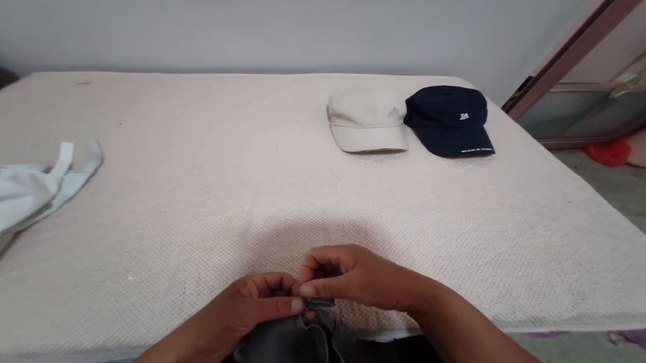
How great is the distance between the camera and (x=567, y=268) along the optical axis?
332mm

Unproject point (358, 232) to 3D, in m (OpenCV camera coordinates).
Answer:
(0.054, 0.102, 0.357)

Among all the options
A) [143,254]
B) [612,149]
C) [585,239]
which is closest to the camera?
[143,254]

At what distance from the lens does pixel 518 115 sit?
998 millimetres

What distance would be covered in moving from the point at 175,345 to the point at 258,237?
6.78 inches

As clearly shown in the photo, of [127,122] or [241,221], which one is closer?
[241,221]

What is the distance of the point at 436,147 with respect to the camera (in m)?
0.503

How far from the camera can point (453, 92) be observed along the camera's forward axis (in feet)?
1.749

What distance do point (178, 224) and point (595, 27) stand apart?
3.911 feet

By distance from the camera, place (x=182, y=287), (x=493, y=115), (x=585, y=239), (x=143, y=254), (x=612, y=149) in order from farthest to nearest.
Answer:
(x=612, y=149), (x=493, y=115), (x=585, y=239), (x=143, y=254), (x=182, y=287)

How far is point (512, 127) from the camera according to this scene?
579mm

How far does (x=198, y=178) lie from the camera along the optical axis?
0.427 m

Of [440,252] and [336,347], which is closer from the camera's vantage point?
[336,347]

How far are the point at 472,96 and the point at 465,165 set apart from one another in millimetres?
213

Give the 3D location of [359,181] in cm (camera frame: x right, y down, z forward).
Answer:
(6.6, 0.2, 43.2)

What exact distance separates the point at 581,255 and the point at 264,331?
0.452m

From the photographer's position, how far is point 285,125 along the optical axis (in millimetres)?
540

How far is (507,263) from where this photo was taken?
331 mm

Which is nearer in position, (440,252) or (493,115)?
(440,252)

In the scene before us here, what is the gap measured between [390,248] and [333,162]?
231mm

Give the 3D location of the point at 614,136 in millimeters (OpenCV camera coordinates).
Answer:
(1334, -276, 1102)

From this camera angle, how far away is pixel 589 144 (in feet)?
3.796

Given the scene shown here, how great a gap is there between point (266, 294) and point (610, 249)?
0.502m
